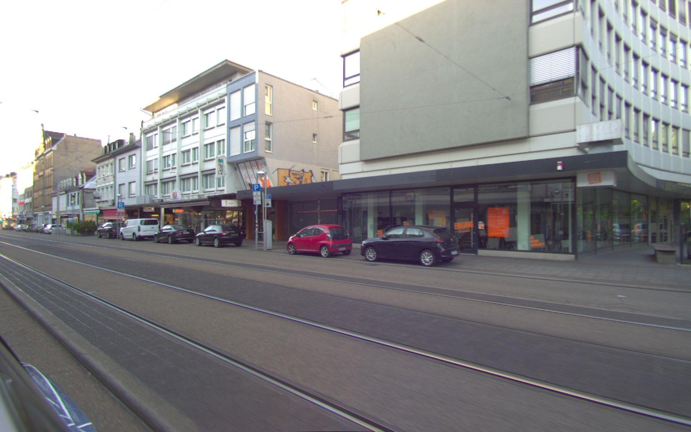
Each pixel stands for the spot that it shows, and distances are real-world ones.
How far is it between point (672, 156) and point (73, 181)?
83.7 metres

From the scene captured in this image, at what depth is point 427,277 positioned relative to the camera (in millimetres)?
10307

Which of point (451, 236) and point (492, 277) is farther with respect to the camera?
point (451, 236)

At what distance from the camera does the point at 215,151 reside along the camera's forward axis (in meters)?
31.5

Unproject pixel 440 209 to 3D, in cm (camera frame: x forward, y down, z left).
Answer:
(1754, -23, -490)

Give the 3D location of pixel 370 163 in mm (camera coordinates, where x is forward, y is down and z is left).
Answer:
(20056, -2770, -1691)

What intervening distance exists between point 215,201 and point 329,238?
1663 cm

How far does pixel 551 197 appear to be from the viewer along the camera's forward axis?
28.9 meters

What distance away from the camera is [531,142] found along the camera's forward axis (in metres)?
14.6

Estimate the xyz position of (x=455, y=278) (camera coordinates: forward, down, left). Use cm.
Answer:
(1023, 175, -330)

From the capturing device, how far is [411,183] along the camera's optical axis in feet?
53.5

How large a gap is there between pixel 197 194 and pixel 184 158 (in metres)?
4.67

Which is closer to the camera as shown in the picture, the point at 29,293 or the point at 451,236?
the point at 29,293

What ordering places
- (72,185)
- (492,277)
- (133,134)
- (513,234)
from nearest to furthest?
1. (492,277)
2. (513,234)
3. (133,134)
4. (72,185)

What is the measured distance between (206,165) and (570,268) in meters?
29.2

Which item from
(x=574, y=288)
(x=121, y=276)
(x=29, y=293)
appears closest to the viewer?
(x=29, y=293)

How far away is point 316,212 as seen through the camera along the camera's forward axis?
2662 centimetres

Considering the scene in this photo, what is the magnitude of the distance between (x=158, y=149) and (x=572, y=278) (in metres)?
39.7

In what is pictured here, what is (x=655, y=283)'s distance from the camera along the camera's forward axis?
9118 millimetres

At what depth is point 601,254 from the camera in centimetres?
1614

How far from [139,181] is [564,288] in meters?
44.6

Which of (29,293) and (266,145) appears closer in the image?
(29,293)

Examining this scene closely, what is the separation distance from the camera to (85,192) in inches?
2334
